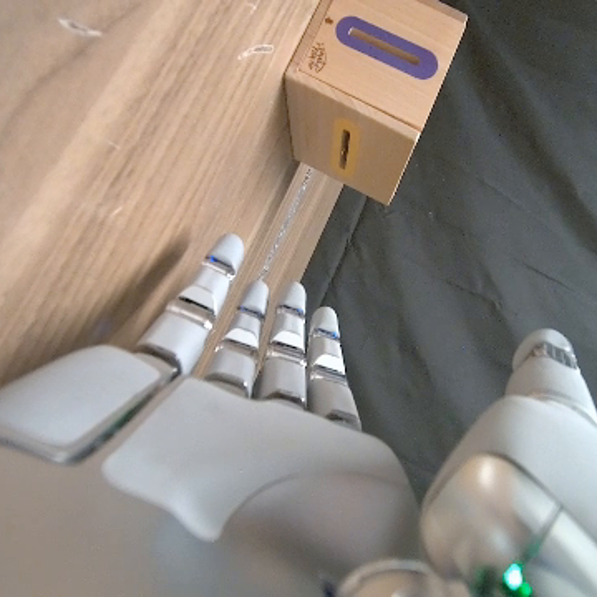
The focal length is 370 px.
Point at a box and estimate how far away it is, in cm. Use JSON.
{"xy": [373, 57], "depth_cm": 22.5}
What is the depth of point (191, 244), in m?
0.197
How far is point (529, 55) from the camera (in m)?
0.770
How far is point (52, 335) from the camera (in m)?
0.128
